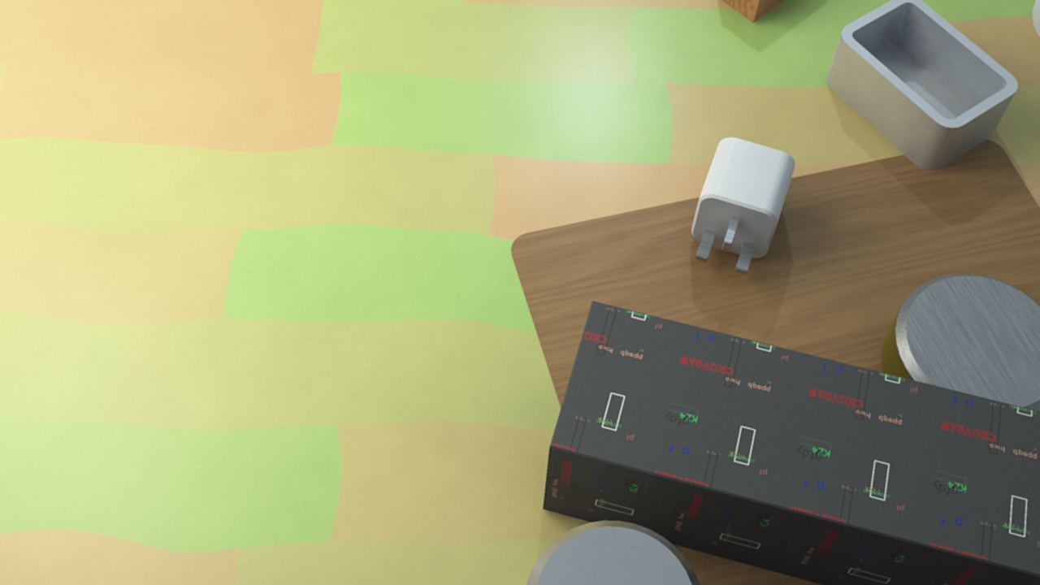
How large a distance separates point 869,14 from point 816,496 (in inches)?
13.05

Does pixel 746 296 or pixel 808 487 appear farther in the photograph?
pixel 746 296

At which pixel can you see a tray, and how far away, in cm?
(929, 73), 74.7 cm

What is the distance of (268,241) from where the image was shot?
2.205ft

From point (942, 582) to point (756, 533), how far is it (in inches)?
3.23

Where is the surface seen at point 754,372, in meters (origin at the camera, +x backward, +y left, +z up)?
(-0.554, -0.106, -0.036)

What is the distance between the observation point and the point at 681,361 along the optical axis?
0.556 meters

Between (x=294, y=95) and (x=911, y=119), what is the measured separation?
358 mm

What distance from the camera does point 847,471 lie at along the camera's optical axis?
1.735 feet

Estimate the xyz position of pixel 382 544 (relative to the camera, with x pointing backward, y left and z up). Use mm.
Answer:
(-580, 65, -119)

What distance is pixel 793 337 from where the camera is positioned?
647mm

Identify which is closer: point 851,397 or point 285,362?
point 851,397

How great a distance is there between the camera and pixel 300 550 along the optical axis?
1.895 ft

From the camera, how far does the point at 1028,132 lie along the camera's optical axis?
72.9 cm

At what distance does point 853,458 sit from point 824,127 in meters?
0.260

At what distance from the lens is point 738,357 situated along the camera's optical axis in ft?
1.830

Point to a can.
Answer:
(968, 339)

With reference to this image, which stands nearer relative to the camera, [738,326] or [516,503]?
[516,503]

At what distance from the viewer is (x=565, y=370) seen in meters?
0.632
